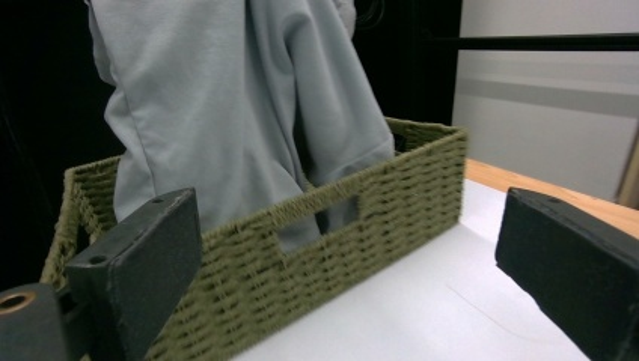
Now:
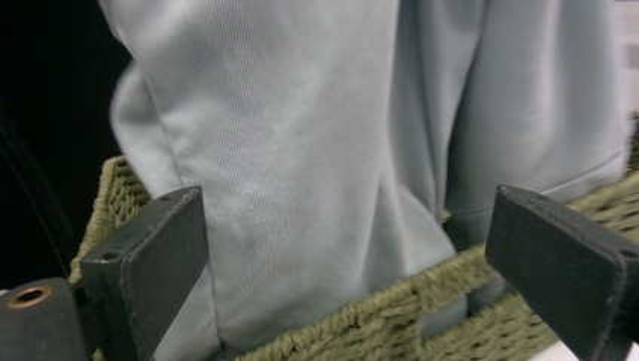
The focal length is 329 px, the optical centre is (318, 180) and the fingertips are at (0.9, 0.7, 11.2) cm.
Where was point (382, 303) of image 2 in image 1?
[250, 219]
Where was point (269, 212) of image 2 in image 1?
[184, 158]
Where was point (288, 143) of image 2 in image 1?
[192, 124]
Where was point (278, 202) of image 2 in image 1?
[188, 152]
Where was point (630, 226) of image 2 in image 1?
[408, 186]
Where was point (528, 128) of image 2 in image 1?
[329, 123]
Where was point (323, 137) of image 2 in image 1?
[208, 122]
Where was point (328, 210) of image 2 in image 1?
[215, 161]
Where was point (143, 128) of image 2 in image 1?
[122, 118]
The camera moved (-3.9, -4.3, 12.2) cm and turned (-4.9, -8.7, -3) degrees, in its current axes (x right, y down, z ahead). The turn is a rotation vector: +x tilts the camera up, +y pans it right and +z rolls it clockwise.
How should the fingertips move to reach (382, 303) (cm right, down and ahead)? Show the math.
In image 1: (250, 219)
Lens distortion: small
Without the rotation = (250, 219) rotated by (4.9, 8.7, 3) degrees = (300, 188)
Disparity in y = 188 − 303 = -115 px
Pixels from centre = 188 − 180 = 8 px
Depth = (focal length × move down − pixels from centre × move ahead) ÷ disparity = (329 × (-4.3) − 8 × 12.2) ÷ (-115) = (-1414.7 − 97.6) ÷ (-115) = -1512.3 ÷ (-115) = 13.2 cm
Right of the camera = (x − centre x) × depth ÷ focal length = (382 − 318) × 13.2 ÷ 329 = 2.6 cm
Down from the camera = (y − centre y) × depth ÷ focal length = (303 − 180) × 13.2 ÷ 329 = 4.9 cm
Offset = (right, down, depth) − fingertips = (2.6, 4.9, 13.2) − (0.9, 0.7, 11.2) = (1.7, 4.2, 2.0) cm
Between the fingers? no
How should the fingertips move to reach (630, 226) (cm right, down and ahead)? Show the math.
In image 1: (408, 186)
Lens distortion: small
Without the rotation = (408, 186) rotated by (4.9, 8.7, 3) degrees = (465, 164)
Disparity in x = 465 − 630 = -165 px
Pixels from centre = 465 − 318 = 147 px
Depth = (focal length × move right − pixels from centre × move ahead) ÷ disparity = (329 × (-3.9) − 147 × 12.2) ÷ (-165) = (-1283.1 − 1793.4) ÷ (-165) = -3076.5 ÷ (-165) = 18.6 cm
Right of the camera ≈ 17.8 cm
Down from the camera ≈ 2.6 cm
Offset = (right, down, depth) − fingertips = (17.8, 2.6, 18.6) − (0.9, 0.7, 11.2) = (16.9, 1.9, 7.4) cm
Between the fingers? no
